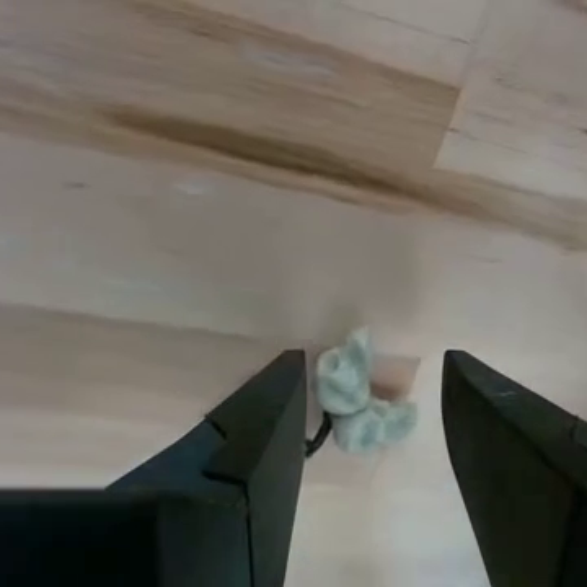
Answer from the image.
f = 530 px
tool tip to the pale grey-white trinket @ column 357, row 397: 9 millimetres
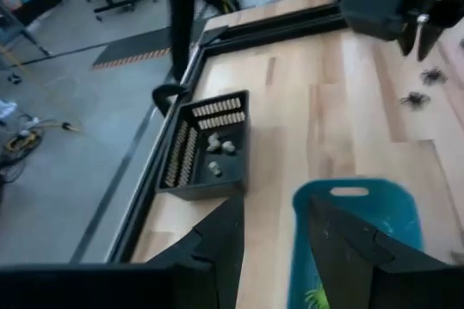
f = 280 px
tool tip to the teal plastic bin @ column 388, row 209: 195 millimetres
